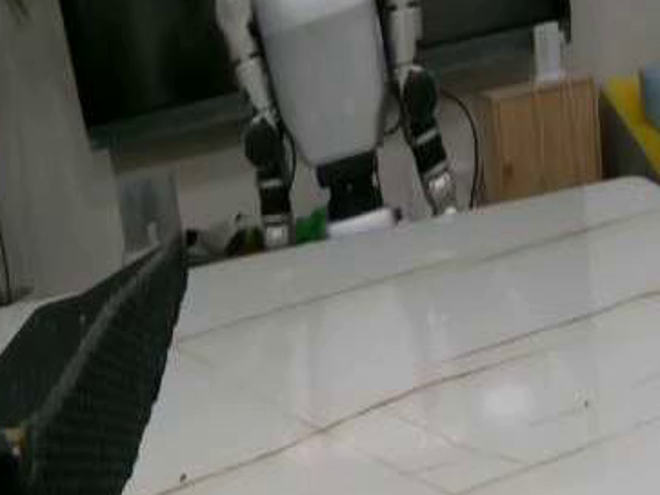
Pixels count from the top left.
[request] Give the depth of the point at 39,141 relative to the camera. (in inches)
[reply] 106.2
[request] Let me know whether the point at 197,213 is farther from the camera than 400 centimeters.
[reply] no
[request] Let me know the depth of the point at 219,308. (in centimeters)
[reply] 77.0
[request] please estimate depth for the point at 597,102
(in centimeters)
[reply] 215.7
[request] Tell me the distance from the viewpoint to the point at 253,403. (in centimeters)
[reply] 51.5
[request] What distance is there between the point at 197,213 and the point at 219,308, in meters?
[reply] 1.956
